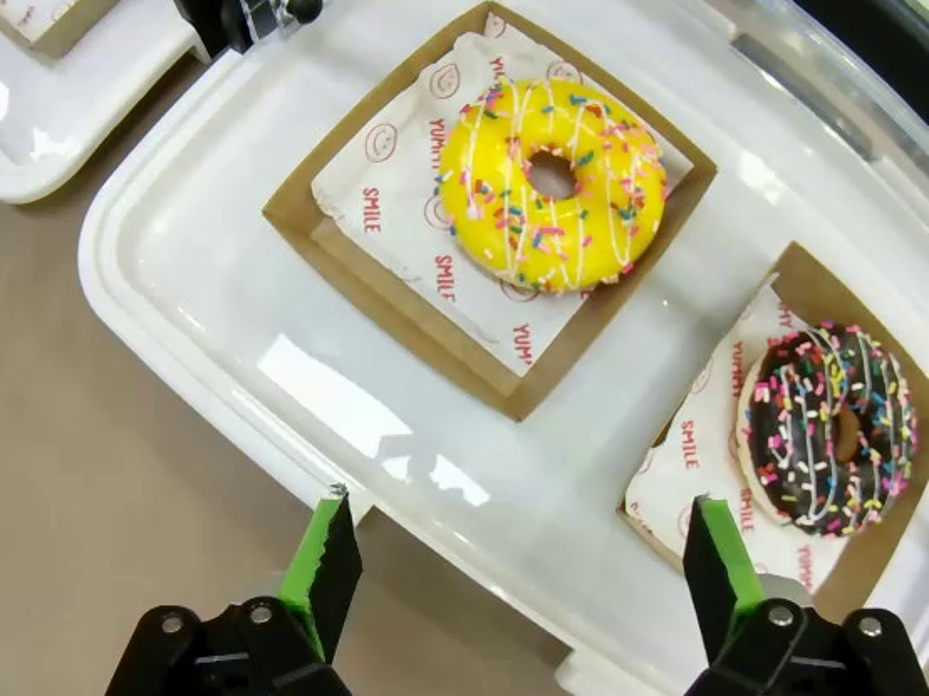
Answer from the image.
[request] Assuming the yellow donut @ column 544, row 244 stays put, should the chocolate donut @ column 827, row 423 be carried down or up in the picture to reach it?
[reply] Up
[request] If the robot picked up the chocolate donut @ column 827, row 423, which horizontal direction would it need to carry it to reach the yellow donut @ column 544, row 244?
[reply] Left
[request] Would you say the yellow donut @ column 544, row 244 is wider than 20 cm? True or false?
[reply] False
